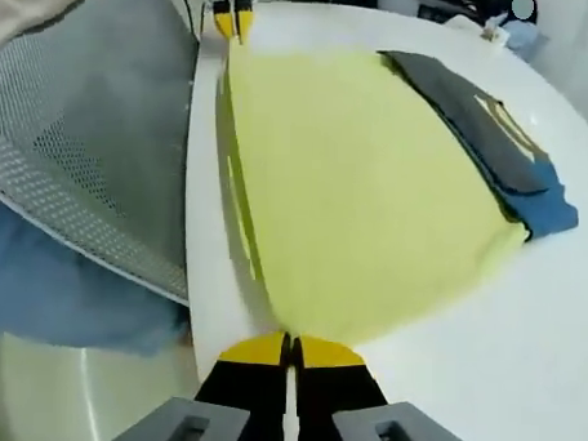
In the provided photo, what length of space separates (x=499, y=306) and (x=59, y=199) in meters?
0.28

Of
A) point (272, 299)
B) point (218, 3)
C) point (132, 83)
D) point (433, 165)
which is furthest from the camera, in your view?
point (218, 3)

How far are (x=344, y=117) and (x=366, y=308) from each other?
0.606ft

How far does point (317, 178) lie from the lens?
0.680 ft

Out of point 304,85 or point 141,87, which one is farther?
point 304,85

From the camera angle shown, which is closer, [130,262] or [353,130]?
[130,262]

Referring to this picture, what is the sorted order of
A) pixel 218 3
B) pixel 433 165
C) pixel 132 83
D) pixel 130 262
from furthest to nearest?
pixel 218 3 > pixel 433 165 > pixel 132 83 > pixel 130 262

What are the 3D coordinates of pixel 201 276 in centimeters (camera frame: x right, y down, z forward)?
(-5.7, 3.5, 16.0)

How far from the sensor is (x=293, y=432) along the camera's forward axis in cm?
11.3

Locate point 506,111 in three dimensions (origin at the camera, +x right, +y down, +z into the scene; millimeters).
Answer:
(351, -173, 321)

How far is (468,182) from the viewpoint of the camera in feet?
0.72

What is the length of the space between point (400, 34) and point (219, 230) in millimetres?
583

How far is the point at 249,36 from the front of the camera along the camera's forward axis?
1.249ft

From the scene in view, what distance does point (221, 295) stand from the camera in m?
0.15

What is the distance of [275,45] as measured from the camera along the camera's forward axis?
0.36 m

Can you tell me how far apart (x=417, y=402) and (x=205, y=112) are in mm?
302

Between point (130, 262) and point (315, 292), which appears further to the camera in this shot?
point (315, 292)

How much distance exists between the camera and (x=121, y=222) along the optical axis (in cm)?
13.1

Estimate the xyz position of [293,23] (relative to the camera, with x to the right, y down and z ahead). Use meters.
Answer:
(0.002, -0.386, 0.436)

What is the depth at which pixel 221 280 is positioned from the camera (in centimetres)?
16.0

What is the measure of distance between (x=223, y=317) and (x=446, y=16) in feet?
8.43

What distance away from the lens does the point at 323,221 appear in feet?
0.61

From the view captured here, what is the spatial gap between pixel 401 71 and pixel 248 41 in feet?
0.80
